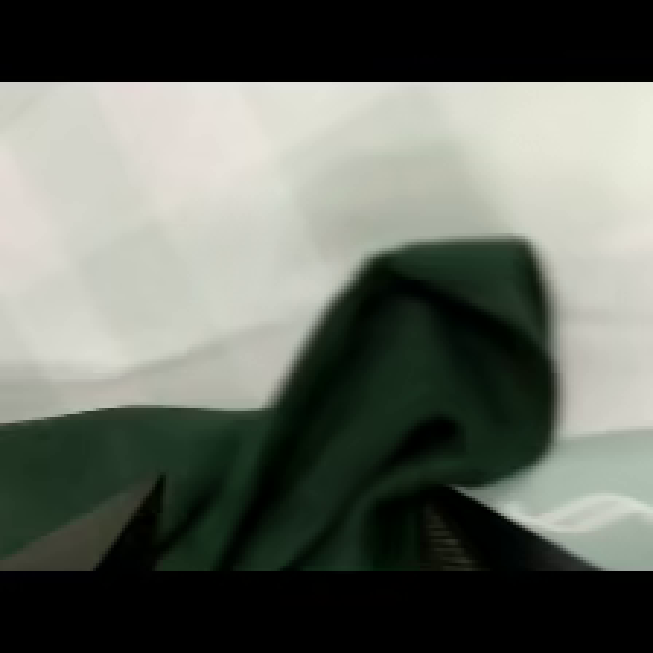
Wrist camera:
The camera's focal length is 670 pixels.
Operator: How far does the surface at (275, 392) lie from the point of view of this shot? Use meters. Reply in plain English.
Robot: The camera is 0.203 meters from the surface at (275, 392).
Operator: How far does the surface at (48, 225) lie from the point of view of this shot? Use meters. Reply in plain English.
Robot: The camera is 0.221 meters from the surface at (48, 225).
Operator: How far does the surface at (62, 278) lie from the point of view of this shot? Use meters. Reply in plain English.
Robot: The camera is 0.229 meters from the surface at (62, 278).
